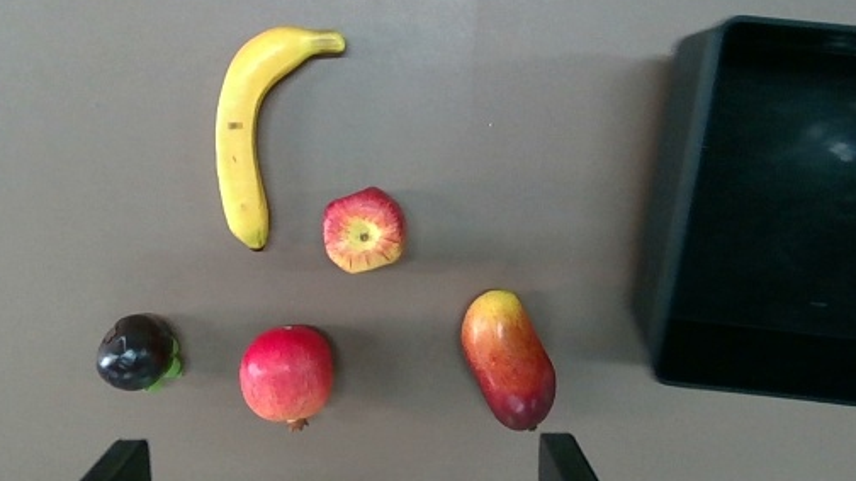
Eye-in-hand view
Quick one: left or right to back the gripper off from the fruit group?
right
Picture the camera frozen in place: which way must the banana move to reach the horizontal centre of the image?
right
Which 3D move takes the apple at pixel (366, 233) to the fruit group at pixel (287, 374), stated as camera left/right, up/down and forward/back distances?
left by 6.3 centimeters, down by 11.3 centimeters and forward by 1.3 centimeters
